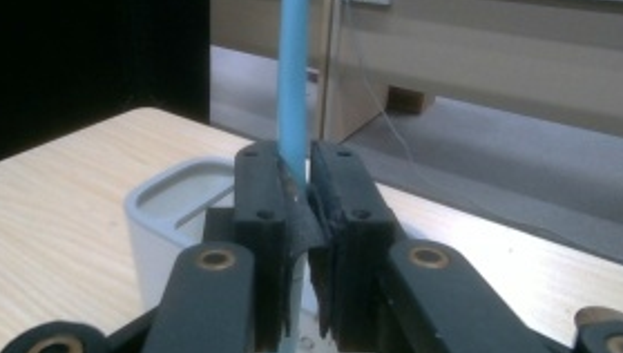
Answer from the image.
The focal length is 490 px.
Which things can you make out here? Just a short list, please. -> Dark gripper, blue stick, pale container, wooden table
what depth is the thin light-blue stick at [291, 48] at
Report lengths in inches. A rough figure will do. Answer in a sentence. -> I'd say 4 inches.
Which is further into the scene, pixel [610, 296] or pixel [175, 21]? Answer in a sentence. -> That's pixel [175, 21].
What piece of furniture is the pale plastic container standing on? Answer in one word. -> Table
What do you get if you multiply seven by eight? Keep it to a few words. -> Fifty-six
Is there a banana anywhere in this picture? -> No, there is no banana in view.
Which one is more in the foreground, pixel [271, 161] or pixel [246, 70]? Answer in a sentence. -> Pixel [271, 161] is in front.
